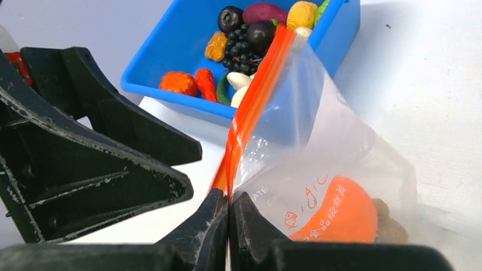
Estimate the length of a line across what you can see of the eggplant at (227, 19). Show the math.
True size ~ 5.2 cm
Edges: (218, 20), (242, 18)
Size in pixels = sqrt((242 - 218)**2 + (20 - 18)**2) = 24 px
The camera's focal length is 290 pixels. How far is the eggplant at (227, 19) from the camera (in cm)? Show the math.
Distance = focal length * true size / size in pixels = 290 * 5.2 / 24 = 62.8 cm
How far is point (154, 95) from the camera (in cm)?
47.5
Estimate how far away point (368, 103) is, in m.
0.416
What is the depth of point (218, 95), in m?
0.559
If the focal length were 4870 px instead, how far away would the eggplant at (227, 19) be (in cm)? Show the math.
Distance = focal length * true size / size in pixels = 4870 * 5.2 / 24 = 1055.2 cm
